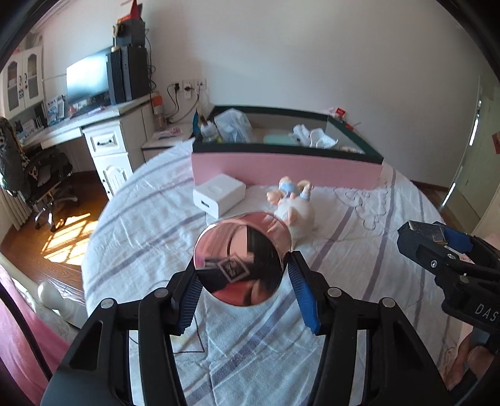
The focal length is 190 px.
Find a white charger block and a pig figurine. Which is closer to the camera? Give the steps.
White charger block: at (218, 195), depth ≈ 20.6 cm
Pig figurine: at (295, 209), depth ≈ 16.4 cm
Comparison: 16.4 < 20.6
Answer: pig figurine
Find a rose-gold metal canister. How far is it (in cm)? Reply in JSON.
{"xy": [242, 270], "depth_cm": 9.2}
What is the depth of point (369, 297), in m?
0.132
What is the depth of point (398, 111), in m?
1.194
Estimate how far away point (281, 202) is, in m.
0.179
